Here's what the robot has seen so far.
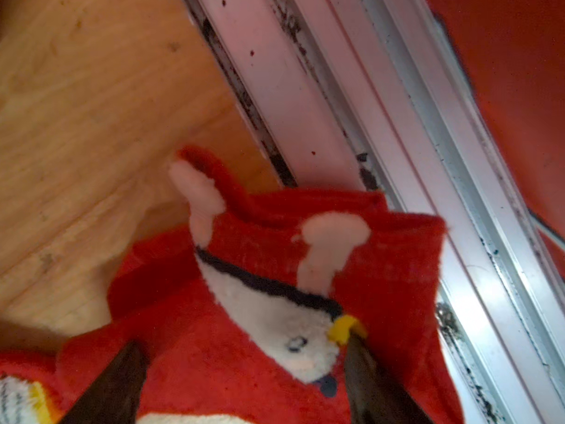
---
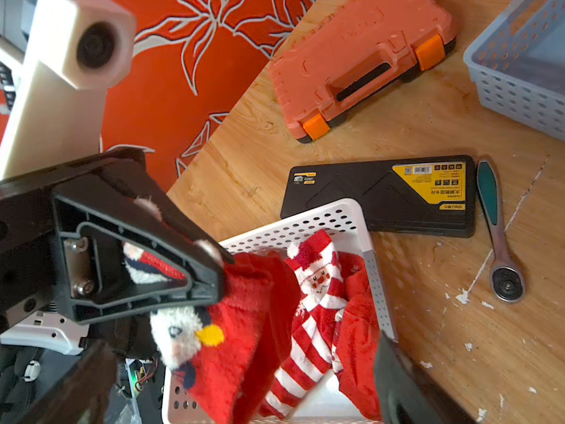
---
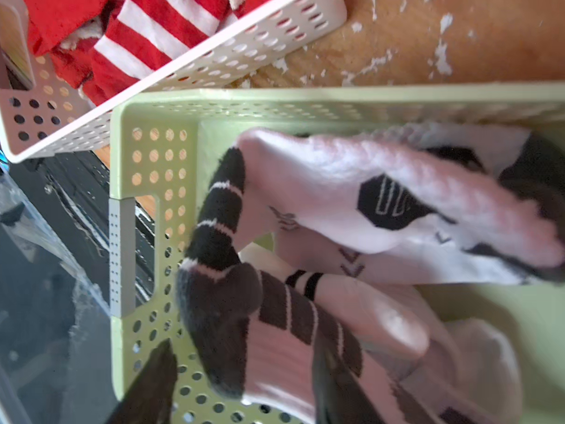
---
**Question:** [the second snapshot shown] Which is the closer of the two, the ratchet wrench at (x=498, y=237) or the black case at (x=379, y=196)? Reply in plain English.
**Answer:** The ratchet wrench, by the look of it.

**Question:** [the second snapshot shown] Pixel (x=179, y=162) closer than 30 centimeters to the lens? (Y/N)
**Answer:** N

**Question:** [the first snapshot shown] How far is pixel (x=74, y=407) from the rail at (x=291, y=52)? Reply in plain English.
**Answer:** About 11.5 centimeters apart.

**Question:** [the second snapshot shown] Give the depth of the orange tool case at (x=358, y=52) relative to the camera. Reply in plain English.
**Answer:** 49.7 centimeters, roughly.

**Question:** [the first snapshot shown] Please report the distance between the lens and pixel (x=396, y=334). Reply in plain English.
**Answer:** Close to 8.2 centimeters.

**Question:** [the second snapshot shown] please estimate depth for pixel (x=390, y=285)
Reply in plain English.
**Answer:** It's 41.0 centimeters away.

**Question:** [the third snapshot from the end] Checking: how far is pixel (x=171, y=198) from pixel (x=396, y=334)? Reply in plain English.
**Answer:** Best guess: 7.5 centimeters.

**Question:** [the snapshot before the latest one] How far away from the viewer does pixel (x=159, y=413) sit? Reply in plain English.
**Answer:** Depth: 51.3 centimeters.

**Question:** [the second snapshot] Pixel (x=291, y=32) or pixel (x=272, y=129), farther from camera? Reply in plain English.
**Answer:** Pixel (x=291, y=32) lies farther out.

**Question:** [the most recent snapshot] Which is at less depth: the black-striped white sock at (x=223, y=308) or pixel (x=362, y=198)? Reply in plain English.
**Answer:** The black-striped white sock at (x=223, y=308) is closer to the camera.

